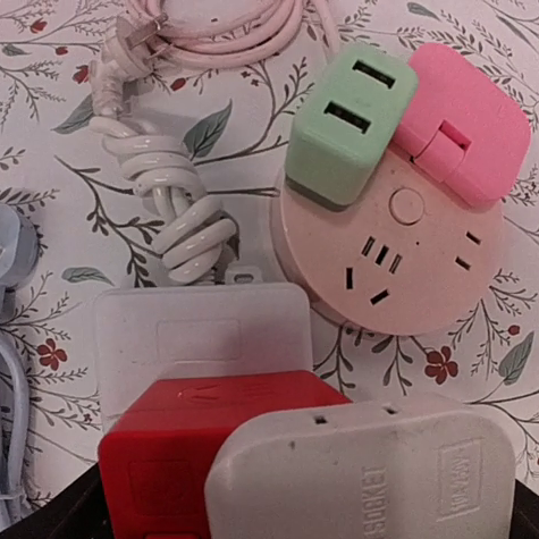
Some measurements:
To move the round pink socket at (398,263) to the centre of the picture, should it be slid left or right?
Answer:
left
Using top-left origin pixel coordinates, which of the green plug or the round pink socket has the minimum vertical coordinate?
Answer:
the green plug
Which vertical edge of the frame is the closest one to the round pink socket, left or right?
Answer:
right
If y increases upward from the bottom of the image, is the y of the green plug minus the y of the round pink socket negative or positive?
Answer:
positive
